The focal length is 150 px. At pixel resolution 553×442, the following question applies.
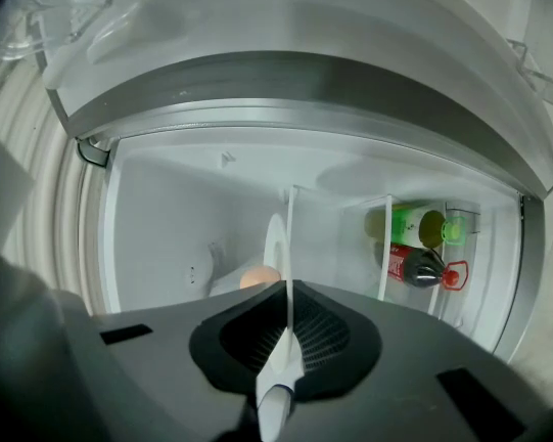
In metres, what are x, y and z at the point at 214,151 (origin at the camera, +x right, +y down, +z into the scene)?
(-0.070, -0.075, 0.156)

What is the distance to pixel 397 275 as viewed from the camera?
0.993ft

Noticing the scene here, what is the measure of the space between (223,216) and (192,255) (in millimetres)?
174

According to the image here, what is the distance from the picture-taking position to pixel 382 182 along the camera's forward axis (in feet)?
0.67

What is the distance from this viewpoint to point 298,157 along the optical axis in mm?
160

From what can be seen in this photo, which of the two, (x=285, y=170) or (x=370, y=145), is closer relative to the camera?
(x=370, y=145)

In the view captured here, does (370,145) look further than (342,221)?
No

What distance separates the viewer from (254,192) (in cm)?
40.4

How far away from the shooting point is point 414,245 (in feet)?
0.85

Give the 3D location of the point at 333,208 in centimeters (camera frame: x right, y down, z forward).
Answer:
(20.3, -4.4, 52.2)

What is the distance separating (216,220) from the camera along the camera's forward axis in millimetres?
425

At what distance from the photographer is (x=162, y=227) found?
0.23m

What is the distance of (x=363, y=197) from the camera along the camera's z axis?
334 millimetres

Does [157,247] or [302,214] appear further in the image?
[302,214]

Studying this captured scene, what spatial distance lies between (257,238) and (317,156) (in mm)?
421

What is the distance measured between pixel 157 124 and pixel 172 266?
9.60 inches

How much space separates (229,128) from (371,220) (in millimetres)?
473
